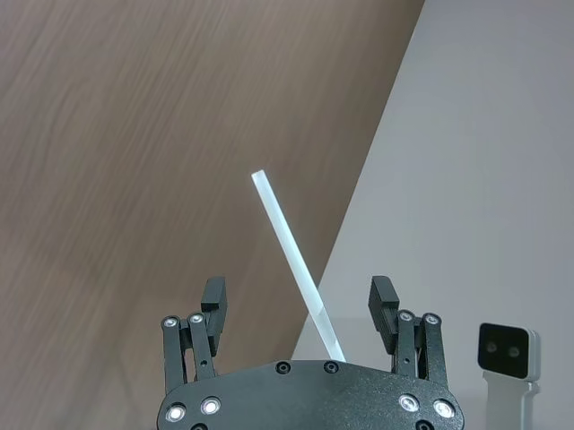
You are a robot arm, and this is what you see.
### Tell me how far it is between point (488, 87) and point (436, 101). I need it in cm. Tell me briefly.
The distance is about 9.2cm.

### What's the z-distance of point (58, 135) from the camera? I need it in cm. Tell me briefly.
Approximately 30.1cm.

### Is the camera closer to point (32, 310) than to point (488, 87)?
yes

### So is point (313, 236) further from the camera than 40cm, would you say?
yes

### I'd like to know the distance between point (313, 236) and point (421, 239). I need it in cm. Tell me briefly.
Close to 20.4cm.

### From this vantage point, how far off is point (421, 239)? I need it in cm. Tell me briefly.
Roughly 64.7cm from the viewpoint.

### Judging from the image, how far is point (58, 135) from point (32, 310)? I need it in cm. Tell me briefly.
The distance is about 16.2cm.

